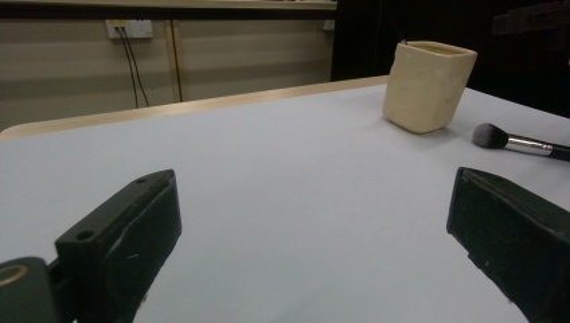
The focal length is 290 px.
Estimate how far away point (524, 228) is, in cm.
6.7
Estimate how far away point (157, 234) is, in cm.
7.8
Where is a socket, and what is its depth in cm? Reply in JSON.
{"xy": [137, 27], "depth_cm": 121.8}
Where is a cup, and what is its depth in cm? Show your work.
Position in the image: (432, 66)
Edges: (388, 76), (460, 96)
Span in pixels = √((460 − 388)² + (96 − 76)²) = 75 px
Physical span ≈ 9.6 cm
Distance from the camera = focal length × physical span ÷ span in pixels = 290 × 9.6 ÷ 75 = 37.1 cm
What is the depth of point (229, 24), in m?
1.44
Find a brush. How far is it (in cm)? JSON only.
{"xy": [491, 137], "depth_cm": 37.3}
